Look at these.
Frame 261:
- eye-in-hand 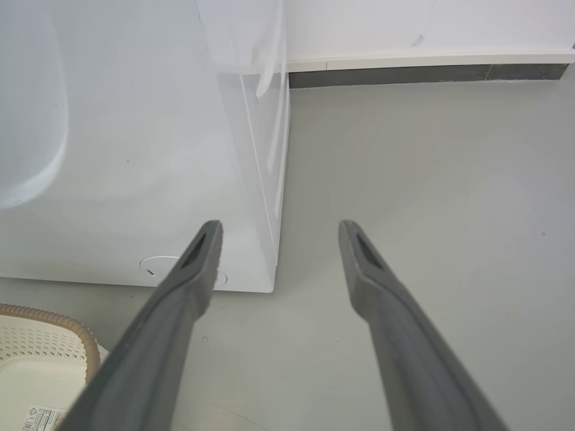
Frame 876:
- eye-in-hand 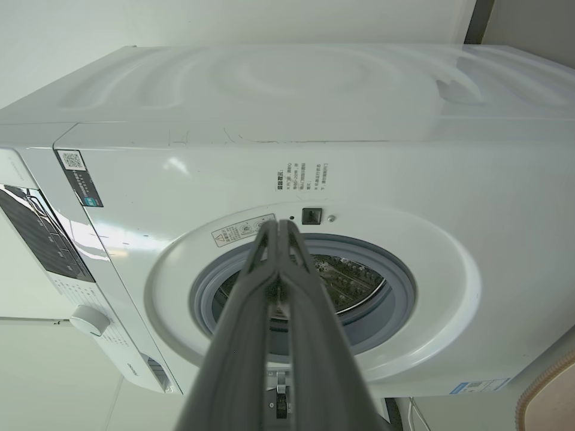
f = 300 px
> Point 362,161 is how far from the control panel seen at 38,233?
About 37.6 cm
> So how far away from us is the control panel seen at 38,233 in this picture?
About 33.0 cm
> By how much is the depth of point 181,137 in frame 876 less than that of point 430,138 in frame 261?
37.3 cm
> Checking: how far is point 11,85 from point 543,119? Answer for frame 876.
About 114.0 cm
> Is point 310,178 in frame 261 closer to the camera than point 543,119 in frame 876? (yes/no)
No
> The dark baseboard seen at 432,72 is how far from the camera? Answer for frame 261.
About 72.7 cm
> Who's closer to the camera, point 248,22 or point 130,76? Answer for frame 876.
Point 130,76
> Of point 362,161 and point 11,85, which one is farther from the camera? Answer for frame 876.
Point 11,85
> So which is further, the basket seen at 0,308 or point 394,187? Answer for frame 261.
Point 394,187
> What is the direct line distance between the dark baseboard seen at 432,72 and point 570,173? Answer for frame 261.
About 37.0 cm
